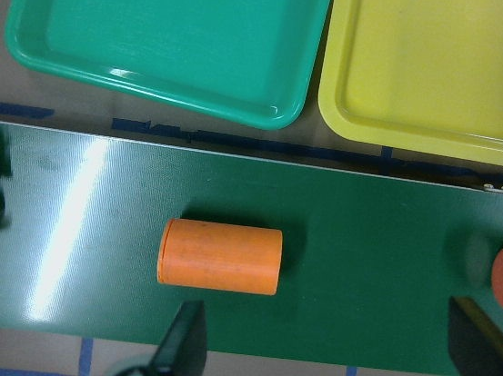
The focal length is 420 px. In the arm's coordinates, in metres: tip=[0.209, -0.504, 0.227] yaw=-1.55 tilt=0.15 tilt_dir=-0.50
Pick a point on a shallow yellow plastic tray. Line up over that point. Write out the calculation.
Shallow yellow plastic tray: pixel (453, 55)
Going straight down, the gripper lands at: (294, 237)
Error right in the picture ≈ 0.154 m
Error up in the picture ≈ 0.153 m
Picture right, in the arm's axes = (cos(yaw), sin(yaw)) = (cos(-1.55), sin(-1.55)) = (0.021, -1.000)
Picture up, in the arm's axes = (-sin(yaw), cos(yaw)) = (1.000, 0.021)
Move = error right · picture right + error up · picture up = 0.154 · (0.021, -1.000) + 0.153 · (1.000, 0.021) = (0.156, -0.151) m
Goal = tip + move = (0.209, -0.504) + (0.156, -0.151) = (0.365, -0.655) m
Length of the move = √(0.156² + (-0.151)²) = 0.217 m
Lined up already (within 0.02 m)? 0.217 ≥ 0.02, so no
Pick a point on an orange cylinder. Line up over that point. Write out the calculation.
Orange cylinder: pixel (203, 253)
Going straight down, the gripper lands at: (294, 237)
Error right in the picture ≈ -0.063 m
Error up in the picture ≈ -0.003 m
Picture right, in the arm's axes = (cos(yaw), sin(yaw)) = (cos(-1.55), sin(-1.55)) = (0.021, -1.000)
Picture up, in the arm's axes = (-sin(yaw), cos(yaw)) = (1.000, 0.021)
Move = error right · picture right + error up · picture up = -0.063 · (0.021, -1.000) + (-0.003) · (1.000, 0.021) = (-0.004, 0.063) m
Goal = tip + move = (0.209, -0.504) + (-0.004, 0.063) = (0.205, -0.441) m
Length of the move = √((-0.004)² + 0.063²) = 0.063 m
Lined up already (within 0.02 m)? 0.063 ≥ 0.02, so no
